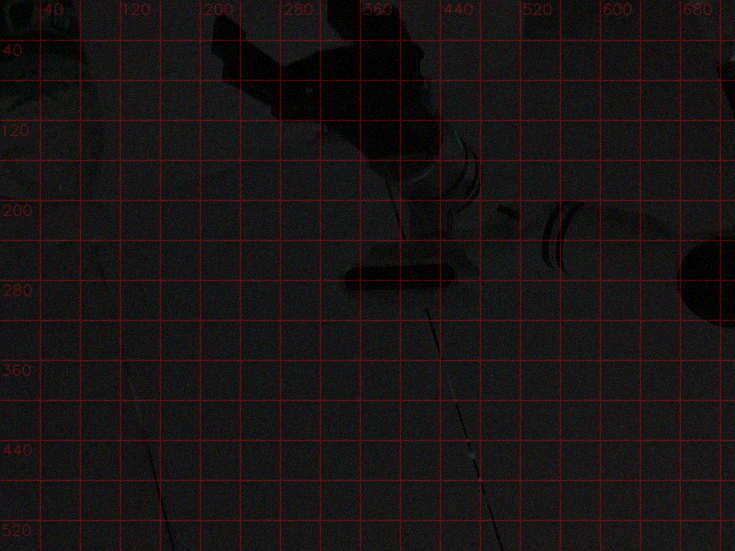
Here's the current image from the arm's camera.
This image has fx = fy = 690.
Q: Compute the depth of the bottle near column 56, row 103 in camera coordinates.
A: 367 millimeters
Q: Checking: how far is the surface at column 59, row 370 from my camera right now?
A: 793 millimeters
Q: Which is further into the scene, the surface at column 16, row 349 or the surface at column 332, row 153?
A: The surface at column 332, row 153
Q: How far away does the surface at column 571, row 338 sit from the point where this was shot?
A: 836 millimeters
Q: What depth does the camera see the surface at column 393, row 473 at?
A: 860 millimeters
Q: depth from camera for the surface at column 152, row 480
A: 896 millimeters
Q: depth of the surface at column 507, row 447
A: 836 millimeters
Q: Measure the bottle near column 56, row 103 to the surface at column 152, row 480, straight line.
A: 645 millimeters
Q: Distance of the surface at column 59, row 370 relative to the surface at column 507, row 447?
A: 527 millimeters
